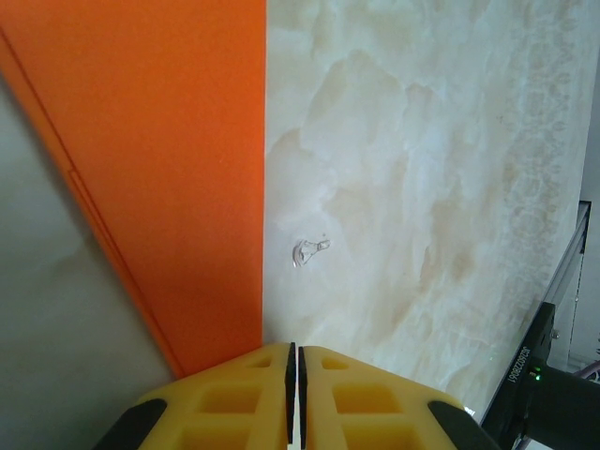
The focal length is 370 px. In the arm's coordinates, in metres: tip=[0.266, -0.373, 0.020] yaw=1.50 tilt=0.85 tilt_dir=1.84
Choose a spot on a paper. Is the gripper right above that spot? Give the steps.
Paper: pixel (160, 141)
Going straight down, the gripper lands at: (282, 355)
Error right in the picture: about -0.032 m
Error up in the picture: about 0.054 m
Picture right, in the arm's axes = (cos(yaw), sin(yaw)) = (cos(1.50), sin(1.50)) = (0.071, 0.997)
Picture up, in the arm's axes = (-sin(yaw), cos(yaw)) = (-0.997, 0.071)
Move = error right * picture right + error up * picture up = -0.032 * (0.071, 0.997) + 0.054 * (-0.997, 0.071) = (-0.056, -0.028) m
Target = tip + move = (0.266, -0.373) + (-0.056, -0.028) = (0.210, -0.401) m
Length of the move = sqrt((-0.056)^2 + (-0.028)^2) = 0.063 m
Lined up (within 0.02 m)? 0.063 >= 0.02, so no
